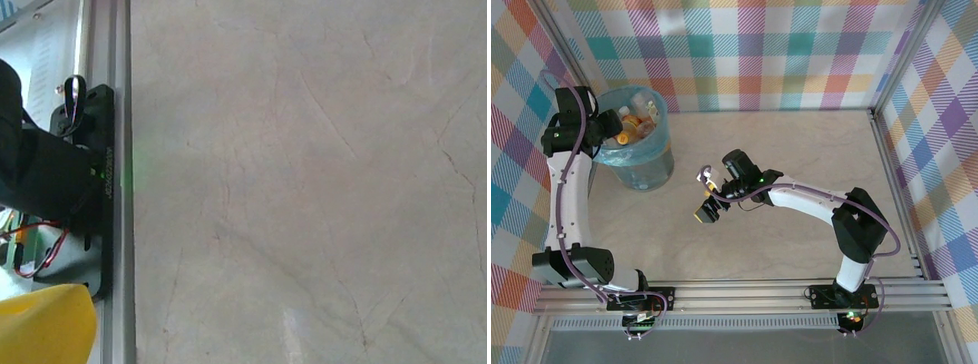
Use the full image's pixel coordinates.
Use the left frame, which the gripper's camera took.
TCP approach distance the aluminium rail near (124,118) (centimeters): 29
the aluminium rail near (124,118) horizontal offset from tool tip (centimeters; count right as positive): -16
